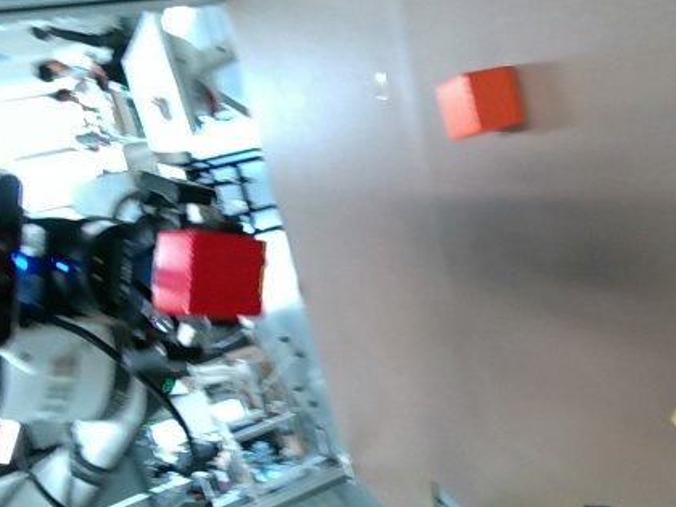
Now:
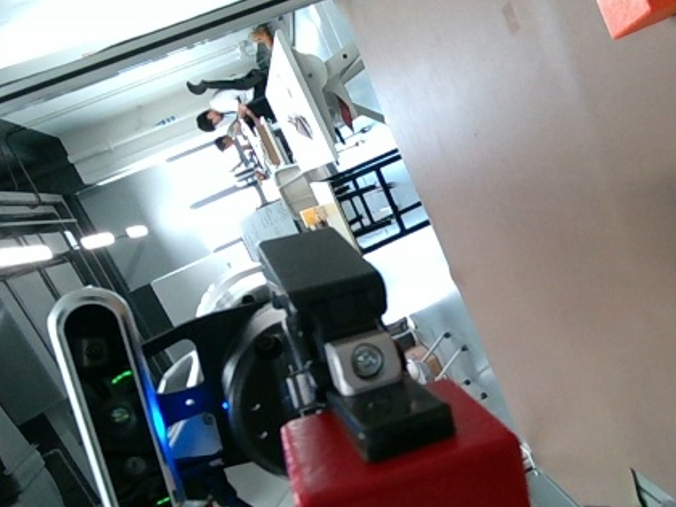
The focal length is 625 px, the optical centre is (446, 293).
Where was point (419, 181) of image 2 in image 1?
[279, 194]
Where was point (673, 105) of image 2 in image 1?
[493, 194]
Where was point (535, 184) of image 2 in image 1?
[382, 225]
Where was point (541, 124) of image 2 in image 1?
[394, 178]
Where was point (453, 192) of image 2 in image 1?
[309, 213]
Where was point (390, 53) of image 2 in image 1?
[268, 75]
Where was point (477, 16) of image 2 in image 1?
[352, 73]
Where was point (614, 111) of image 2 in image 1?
[451, 186]
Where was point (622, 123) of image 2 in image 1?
[455, 196]
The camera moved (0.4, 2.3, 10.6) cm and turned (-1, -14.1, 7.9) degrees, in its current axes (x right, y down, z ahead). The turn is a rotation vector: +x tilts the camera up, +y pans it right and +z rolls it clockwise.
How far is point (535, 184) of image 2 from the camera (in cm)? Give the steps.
Match in image 1: (382, 225)
Lens distortion: small
With the camera's turn undone = (382, 225) rotated by (1, 14.1, -7.9) degrees = (527, 213)
Parallax in y = 213 - 184 = 29 px
Pixels from centre = 213 - 293 = -80 px
Depth = (focal length * move down - pixels from centre * move ahead) / parallax = (625 * 2.3 - (-80) * 10.6) / 29 = (1437.5 - (-848)) / 29 = 2285.5 / 29 = 78.8 cm
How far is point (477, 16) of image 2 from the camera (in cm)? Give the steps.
Match in image 1: (352, 73)
Lens distortion: small
With the camera's turn undone = (352, 73) rotated by (1, 14.1, -7.9) degrees = (476, 68)
Parallax in y = 68 - 16 = 52 px
Pixels from centre = 68 - 293 = -225 px
Depth = (focal length * move down - pixels from centre * move ahead) / parallax = (625 * 2.3 - (-225) * 10.6) / 52 = (1437.5 - (-2385)) / 52 = 3822.5 / 52 = 73.5 cm
